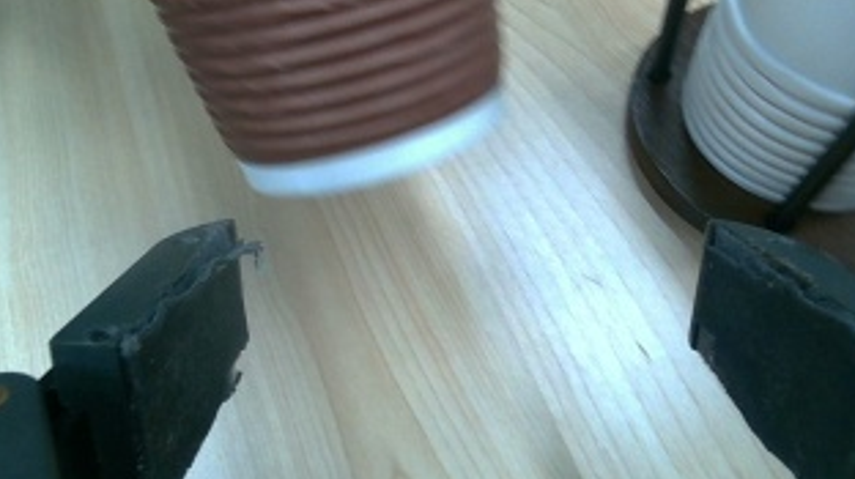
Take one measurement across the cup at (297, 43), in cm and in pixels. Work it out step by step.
Real size ≈ 6.0 cm
Edges: (174, 43), (497, 43)
Size in the image = 497 - 174 = 323 px
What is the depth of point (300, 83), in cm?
10.0
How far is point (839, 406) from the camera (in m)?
0.065
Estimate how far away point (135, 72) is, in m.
0.258
